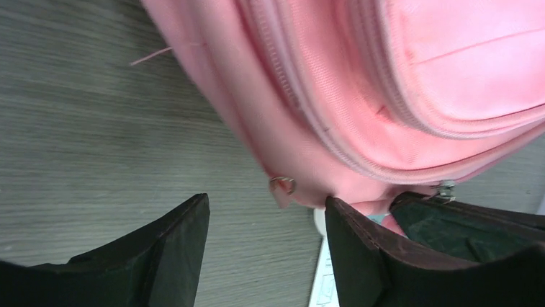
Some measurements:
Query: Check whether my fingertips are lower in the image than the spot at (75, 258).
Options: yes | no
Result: no
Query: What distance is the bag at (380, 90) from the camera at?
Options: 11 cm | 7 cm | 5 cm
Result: 11 cm
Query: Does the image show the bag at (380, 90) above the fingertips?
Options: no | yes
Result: yes
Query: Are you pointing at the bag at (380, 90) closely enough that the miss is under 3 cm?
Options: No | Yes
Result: No
